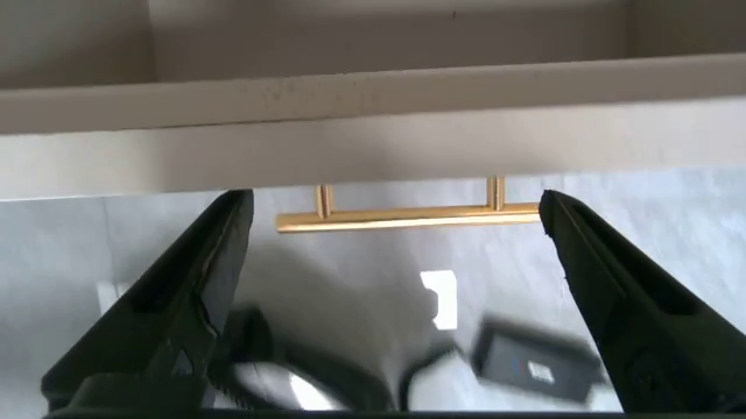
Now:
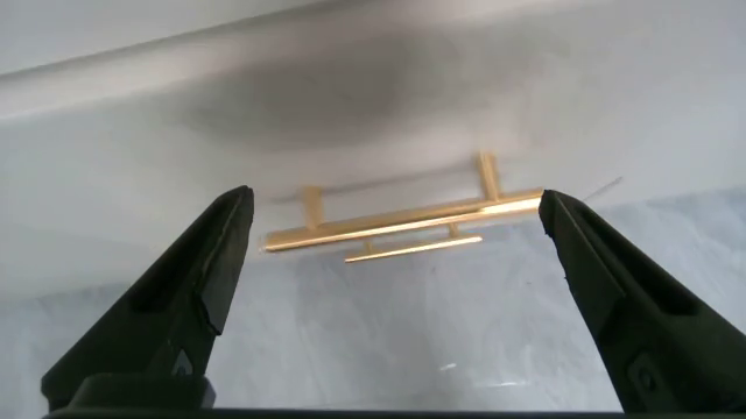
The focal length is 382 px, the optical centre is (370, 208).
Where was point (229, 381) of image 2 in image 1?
[185, 201]
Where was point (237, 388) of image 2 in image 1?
[193, 208]
